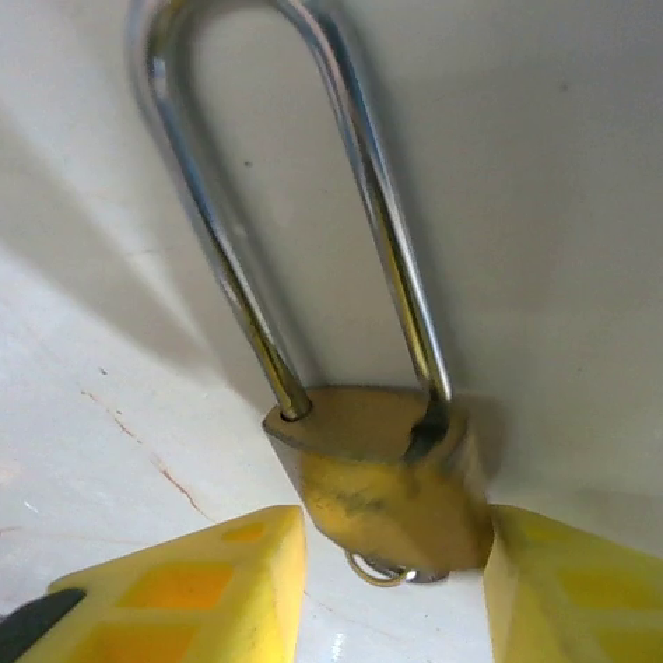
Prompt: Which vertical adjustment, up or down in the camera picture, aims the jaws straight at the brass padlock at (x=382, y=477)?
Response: up

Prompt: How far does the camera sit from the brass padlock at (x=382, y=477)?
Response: 0.070 metres

